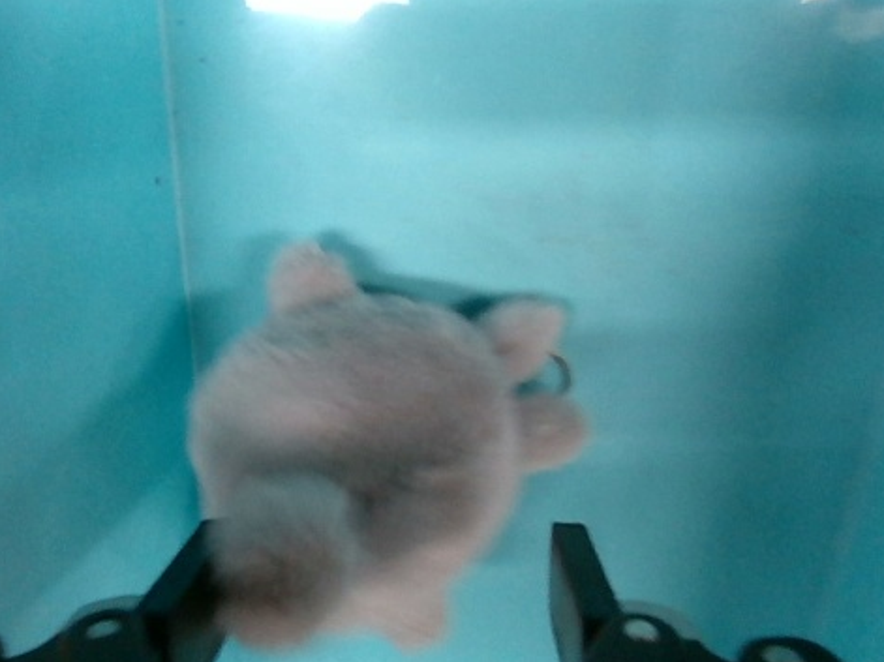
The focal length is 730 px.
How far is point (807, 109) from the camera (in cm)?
19.5
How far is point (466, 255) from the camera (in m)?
0.21
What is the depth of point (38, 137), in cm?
15.0
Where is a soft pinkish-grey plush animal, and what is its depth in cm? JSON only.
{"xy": [366, 466], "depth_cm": 16.5}
